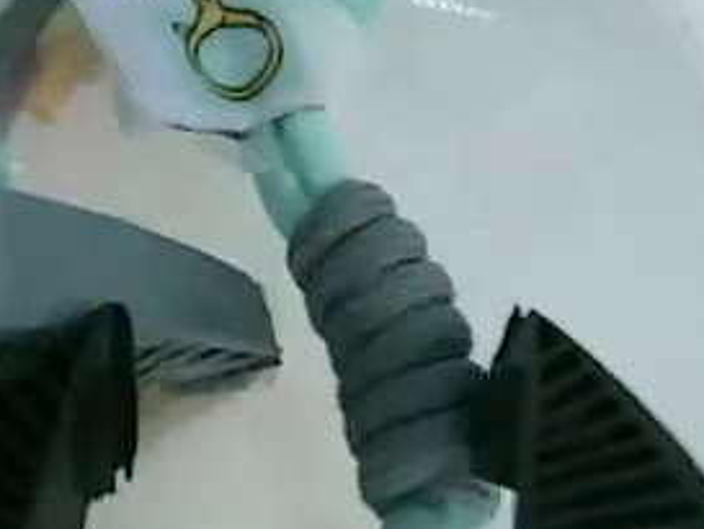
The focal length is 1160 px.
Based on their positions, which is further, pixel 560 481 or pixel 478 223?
pixel 478 223

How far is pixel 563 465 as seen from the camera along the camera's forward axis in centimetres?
10.7

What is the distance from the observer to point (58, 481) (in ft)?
0.35

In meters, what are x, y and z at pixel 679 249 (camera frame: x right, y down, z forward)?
(0.076, -0.004, 0.284)

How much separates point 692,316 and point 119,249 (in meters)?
0.18

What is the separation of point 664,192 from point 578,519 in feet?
0.64

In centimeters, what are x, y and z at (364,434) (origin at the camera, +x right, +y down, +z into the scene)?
(0.1, 2.0, 14.0)

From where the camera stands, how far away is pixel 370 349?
5.66 inches

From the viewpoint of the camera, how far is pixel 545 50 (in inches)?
10.49

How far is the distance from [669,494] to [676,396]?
189mm

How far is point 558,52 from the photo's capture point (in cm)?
26.8

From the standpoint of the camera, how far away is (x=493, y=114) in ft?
0.87

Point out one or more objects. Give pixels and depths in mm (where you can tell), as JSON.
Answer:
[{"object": "white tag", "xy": [202, 19]}, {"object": "grey wrap", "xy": [388, 341], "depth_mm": 143}]

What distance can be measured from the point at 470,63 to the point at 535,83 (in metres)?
0.02

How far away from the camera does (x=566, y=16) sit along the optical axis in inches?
10.54

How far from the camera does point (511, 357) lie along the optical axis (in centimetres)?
12.5
